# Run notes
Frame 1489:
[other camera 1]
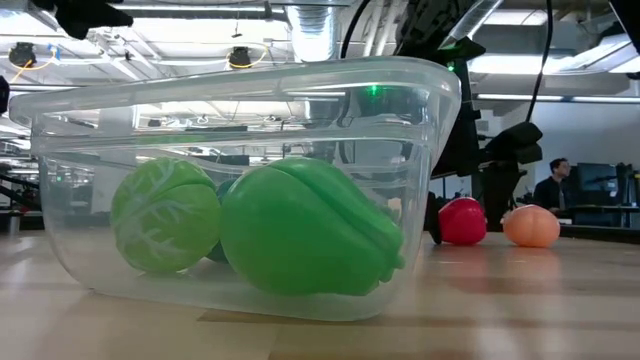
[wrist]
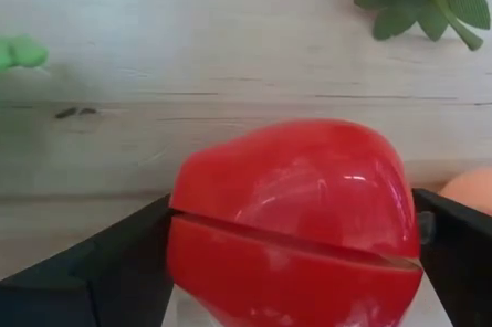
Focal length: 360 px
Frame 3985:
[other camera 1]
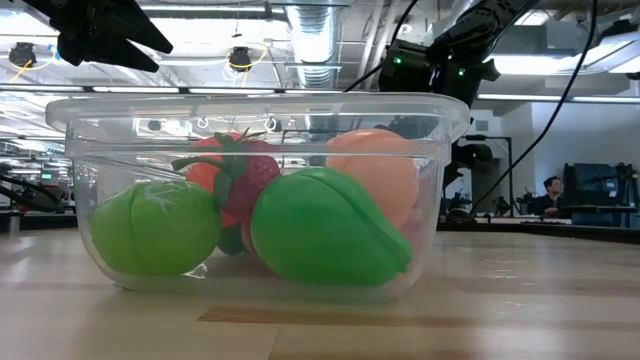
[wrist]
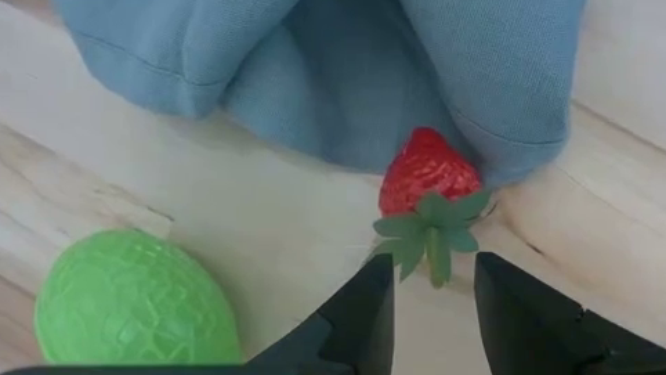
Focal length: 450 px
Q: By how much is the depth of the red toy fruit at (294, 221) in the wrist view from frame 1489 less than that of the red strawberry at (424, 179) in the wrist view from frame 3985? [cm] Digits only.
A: 5.7
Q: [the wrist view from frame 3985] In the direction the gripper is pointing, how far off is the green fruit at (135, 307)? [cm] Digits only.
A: 0.8
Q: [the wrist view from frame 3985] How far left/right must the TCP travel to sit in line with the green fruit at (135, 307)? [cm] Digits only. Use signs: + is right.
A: -8.1
